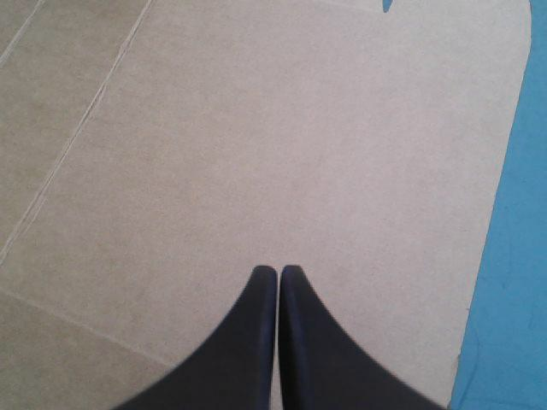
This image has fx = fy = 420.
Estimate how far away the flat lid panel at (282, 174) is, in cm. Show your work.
True span ≈ 28.0 cm
Endpoints: (73, 145), (491, 203)
Span in pixels = sqrt((491 - 73)^2 + (203 - 145)^2) = 422 px
Depth = focal length * true span / span in pixels = 420 * 28.0 / 422 = 27.9 cm
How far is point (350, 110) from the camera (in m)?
0.289
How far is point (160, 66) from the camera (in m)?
0.319
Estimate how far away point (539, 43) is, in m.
0.290
